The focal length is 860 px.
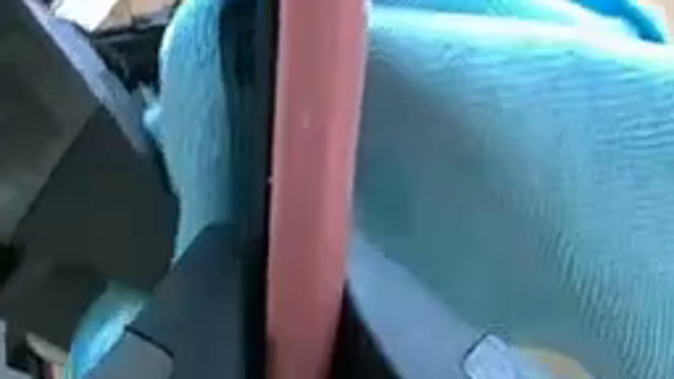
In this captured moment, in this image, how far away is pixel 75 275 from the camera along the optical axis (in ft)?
0.492

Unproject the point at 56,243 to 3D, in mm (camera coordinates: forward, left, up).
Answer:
(146, 49, -10)

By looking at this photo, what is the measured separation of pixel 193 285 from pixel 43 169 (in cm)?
7.4

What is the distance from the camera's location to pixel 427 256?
0.488ft

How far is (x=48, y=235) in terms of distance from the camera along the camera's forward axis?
146 millimetres

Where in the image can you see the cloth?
[638,240]

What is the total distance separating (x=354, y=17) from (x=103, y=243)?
0.083 meters

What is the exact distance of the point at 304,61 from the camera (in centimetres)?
7.7

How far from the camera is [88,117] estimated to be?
14.8 centimetres

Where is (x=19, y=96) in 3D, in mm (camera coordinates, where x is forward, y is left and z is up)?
(151, 59, 17)

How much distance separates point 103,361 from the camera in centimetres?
6.8

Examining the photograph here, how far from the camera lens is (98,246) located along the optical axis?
0.145 m

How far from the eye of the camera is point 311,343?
85 mm
